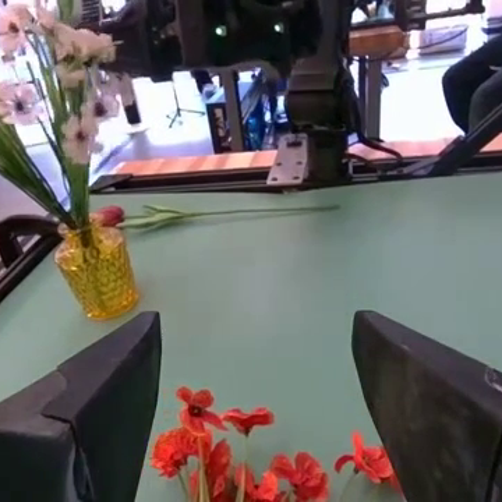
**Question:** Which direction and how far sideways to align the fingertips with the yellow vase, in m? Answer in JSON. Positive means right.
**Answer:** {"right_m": -0.127}

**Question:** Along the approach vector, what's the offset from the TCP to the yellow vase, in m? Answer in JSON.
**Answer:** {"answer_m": 0.314}

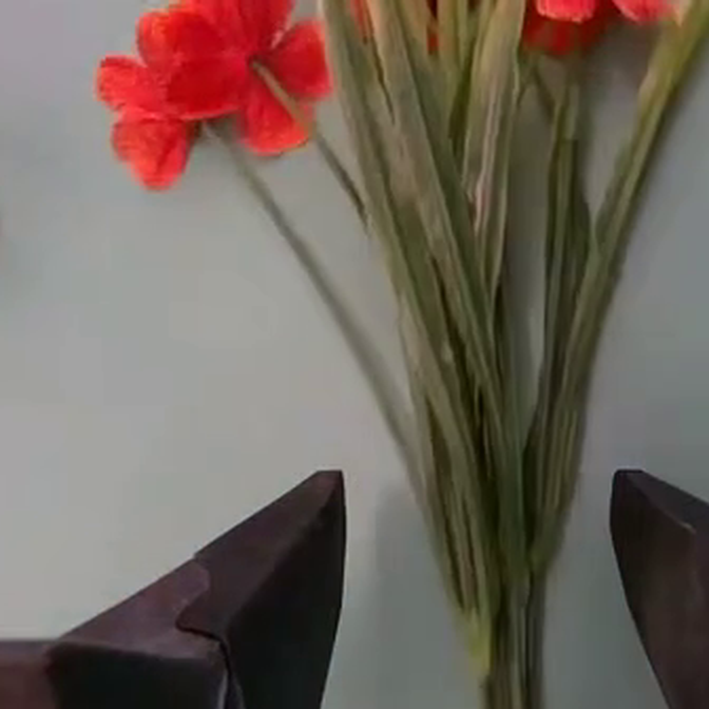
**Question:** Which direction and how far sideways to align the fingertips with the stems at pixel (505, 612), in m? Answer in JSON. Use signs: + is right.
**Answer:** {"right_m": 0.006}

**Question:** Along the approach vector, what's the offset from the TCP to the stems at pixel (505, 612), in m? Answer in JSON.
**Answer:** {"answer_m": 0.006}

